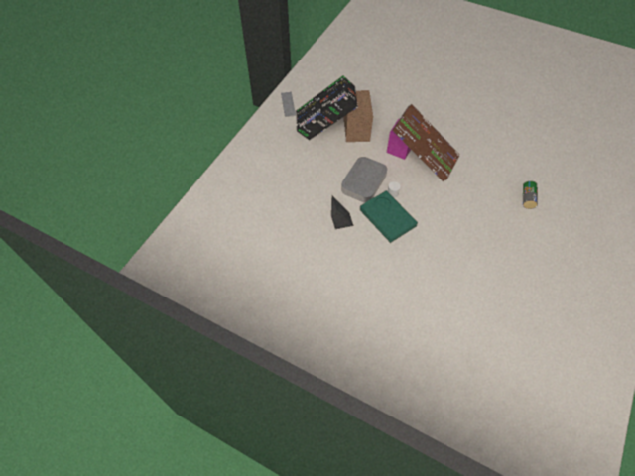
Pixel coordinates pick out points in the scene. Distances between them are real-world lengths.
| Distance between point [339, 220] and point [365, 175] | 171 mm |
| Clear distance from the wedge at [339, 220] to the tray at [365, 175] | 41 mm |
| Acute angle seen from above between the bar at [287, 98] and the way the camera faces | 9 degrees |
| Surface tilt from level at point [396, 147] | 90 degrees |
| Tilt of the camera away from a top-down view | 33 degrees |
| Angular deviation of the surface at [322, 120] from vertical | 1 degree |
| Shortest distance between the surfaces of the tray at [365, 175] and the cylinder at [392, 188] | 23 mm |
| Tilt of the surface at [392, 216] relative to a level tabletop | 0 degrees |
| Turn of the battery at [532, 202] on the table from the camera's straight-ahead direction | 13 degrees |
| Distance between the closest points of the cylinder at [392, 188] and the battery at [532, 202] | 291 mm |
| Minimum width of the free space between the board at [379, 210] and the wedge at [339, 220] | 24 mm |
